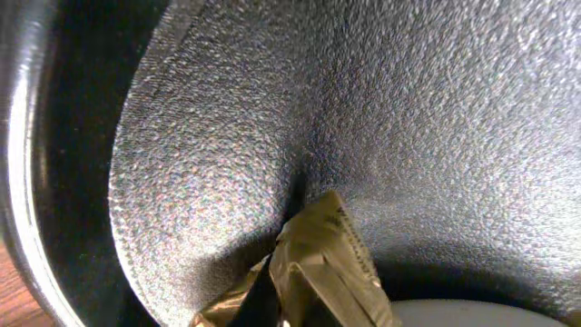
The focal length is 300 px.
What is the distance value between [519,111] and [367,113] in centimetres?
3.6

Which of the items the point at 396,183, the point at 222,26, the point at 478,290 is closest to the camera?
the point at 222,26

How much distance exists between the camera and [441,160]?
7.9 cm

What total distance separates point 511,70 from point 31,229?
0.406 ft

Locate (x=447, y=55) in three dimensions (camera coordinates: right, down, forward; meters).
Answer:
(0.033, -0.023, 0.062)

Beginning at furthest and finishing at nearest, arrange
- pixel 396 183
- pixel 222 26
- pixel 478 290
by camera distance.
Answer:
pixel 478 290
pixel 396 183
pixel 222 26

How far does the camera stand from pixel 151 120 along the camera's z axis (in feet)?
0.243

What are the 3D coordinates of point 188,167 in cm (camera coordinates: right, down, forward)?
(-2.9, 0.1, 8.3)

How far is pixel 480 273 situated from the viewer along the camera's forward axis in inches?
4.26

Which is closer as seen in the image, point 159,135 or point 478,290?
point 159,135

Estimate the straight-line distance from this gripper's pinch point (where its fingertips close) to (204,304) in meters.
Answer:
0.054

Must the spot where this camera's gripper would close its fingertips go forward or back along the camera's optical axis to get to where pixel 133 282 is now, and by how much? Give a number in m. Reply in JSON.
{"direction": "forward", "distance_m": 0.022}

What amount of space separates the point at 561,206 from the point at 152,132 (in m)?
0.119

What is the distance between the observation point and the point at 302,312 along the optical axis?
0.060 m

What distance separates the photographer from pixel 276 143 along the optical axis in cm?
7.7

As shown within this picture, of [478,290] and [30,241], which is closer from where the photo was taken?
[30,241]

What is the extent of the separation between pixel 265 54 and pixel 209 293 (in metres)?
0.100

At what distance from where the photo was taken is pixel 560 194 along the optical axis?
8.4cm

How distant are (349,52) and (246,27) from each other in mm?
22

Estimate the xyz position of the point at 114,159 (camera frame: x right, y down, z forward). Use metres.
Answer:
(-0.050, -0.001, 0.082)

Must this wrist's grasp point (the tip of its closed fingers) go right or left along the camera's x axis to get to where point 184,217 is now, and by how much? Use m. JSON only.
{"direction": "left", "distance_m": 0.034}

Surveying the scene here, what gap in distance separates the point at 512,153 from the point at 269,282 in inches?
2.80

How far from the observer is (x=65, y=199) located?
0.080m

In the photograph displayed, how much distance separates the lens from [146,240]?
0.336 feet

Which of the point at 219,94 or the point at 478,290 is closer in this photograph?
the point at 219,94

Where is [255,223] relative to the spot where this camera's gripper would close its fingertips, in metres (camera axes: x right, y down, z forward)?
(-0.011, -0.014, 0.001)

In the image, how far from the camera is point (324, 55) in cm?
6.3
